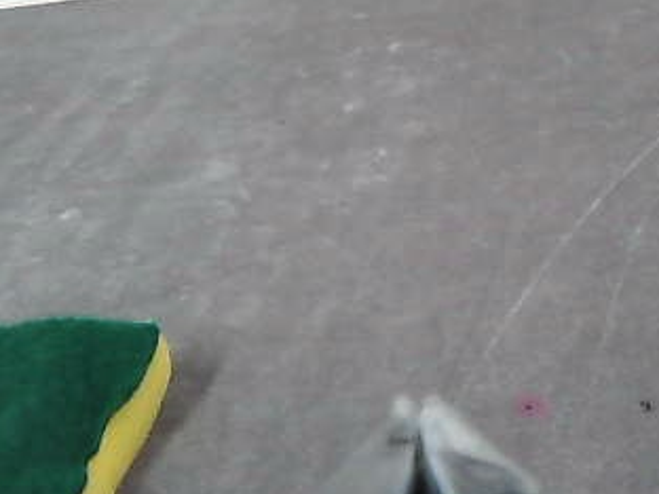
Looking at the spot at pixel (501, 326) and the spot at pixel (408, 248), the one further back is the spot at pixel (408, 248).
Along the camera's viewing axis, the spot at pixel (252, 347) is 363 millimetres out.
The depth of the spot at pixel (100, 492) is 293 millimetres.
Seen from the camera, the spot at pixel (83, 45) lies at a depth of 711 millimetres.
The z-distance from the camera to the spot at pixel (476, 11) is 620 millimetres.
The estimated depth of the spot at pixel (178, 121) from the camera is 558 millimetres.
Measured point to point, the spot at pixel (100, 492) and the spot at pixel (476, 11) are 432 millimetres apart.
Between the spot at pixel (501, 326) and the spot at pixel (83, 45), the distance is 474 millimetres.
